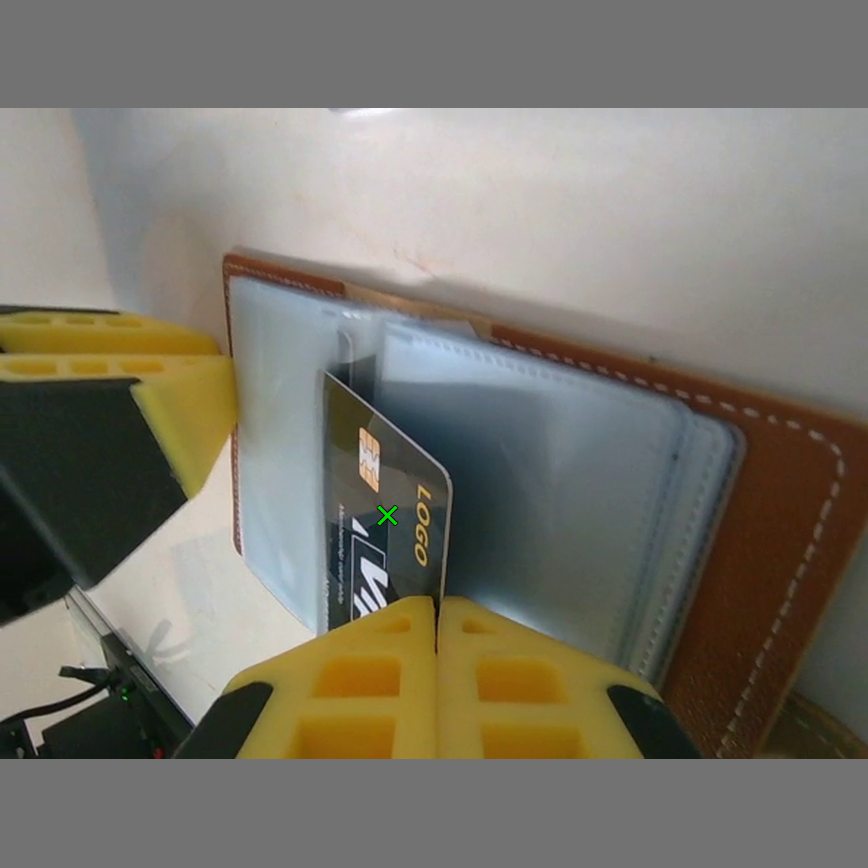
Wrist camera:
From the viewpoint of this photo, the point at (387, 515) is 10.7 centimetres away.
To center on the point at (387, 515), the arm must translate left.
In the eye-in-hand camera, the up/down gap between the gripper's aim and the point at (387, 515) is 0.9 centimetres up.
